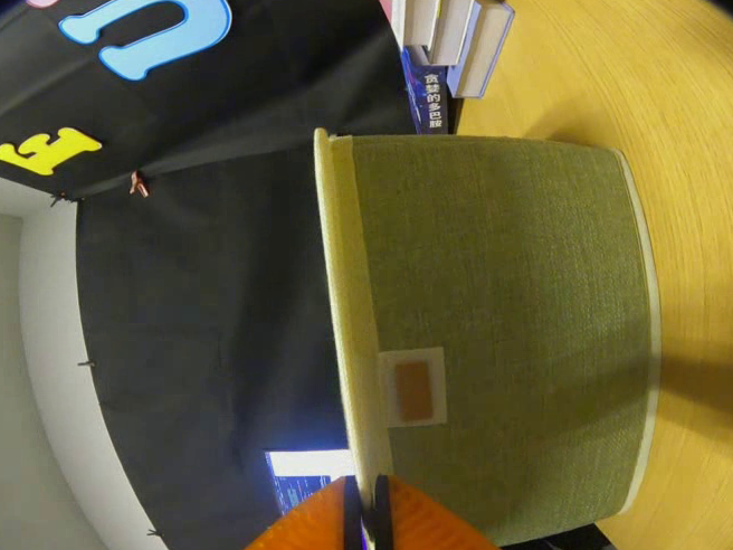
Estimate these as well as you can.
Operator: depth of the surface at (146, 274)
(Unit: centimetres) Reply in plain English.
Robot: That's 116.9 cm.
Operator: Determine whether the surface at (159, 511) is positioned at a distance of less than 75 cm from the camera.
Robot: No
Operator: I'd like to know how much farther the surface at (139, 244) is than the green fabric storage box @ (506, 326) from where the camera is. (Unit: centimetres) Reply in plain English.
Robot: 102.2 cm more distance.
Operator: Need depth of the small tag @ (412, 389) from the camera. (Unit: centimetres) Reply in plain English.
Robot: Roughly 15.6 cm from the viewpoint.
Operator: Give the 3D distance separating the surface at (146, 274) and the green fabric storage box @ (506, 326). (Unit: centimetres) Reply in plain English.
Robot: About 132.8 cm, straight-line.
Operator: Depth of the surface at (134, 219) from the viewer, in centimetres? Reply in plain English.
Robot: Roughly 118.9 cm from the viewpoint.
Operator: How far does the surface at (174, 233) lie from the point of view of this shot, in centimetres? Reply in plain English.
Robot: The surface at (174, 233) sits about 115.5 cm away.
